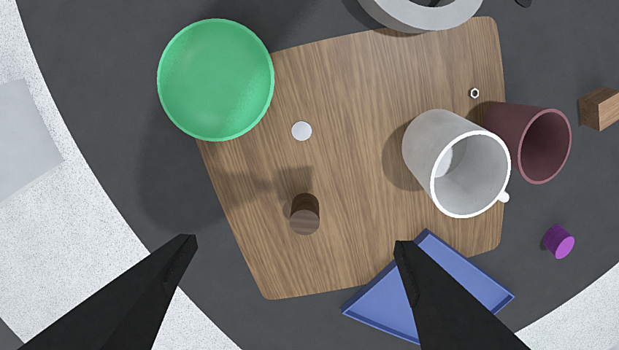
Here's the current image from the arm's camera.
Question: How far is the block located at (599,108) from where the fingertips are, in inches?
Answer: 15 inches

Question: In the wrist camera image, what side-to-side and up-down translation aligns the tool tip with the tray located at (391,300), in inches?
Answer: 5 inches right and 9 inches down

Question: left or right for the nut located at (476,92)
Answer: Right

